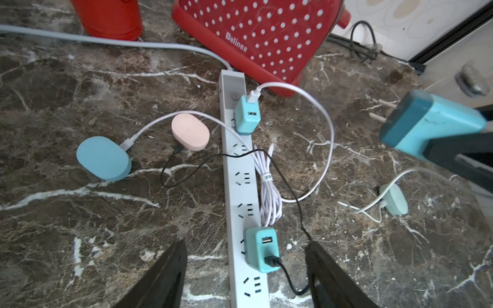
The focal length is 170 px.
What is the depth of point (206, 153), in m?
0.281
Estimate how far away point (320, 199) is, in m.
0.320
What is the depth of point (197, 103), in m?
0.303
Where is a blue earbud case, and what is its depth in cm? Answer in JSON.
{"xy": [104, 158], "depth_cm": 21.2}
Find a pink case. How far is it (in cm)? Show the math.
Position in the image: (190, 131)
Opposite edges: (174, 116), (205, 146)
Size in the image = sqrt((205 - 174)^2 + (146 - 116)^2) = 43 px
True size: about 6.2 cm
Distance from the camera = focal length * true size / size in the image = 170 * 6.2 / 43 = 24.5 cm
